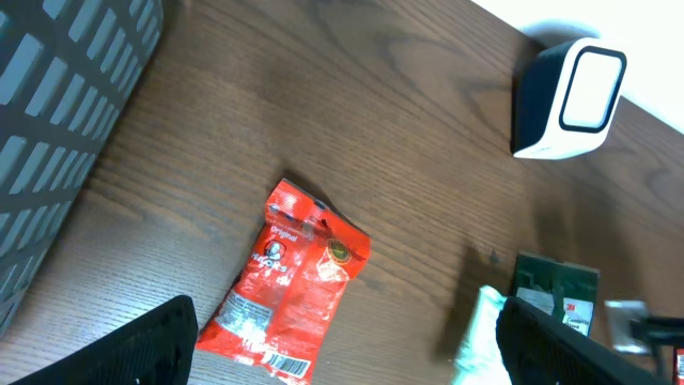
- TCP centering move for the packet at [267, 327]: 0.065 m to the left; 0.162 m down.
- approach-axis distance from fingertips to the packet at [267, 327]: 0.145 m.
